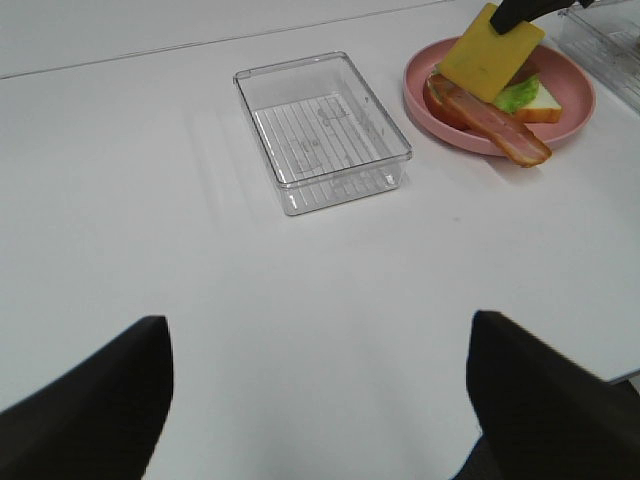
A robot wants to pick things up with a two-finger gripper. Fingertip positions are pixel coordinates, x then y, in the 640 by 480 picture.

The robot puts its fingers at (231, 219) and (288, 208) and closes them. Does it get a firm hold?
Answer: No

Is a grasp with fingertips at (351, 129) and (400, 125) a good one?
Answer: Yes

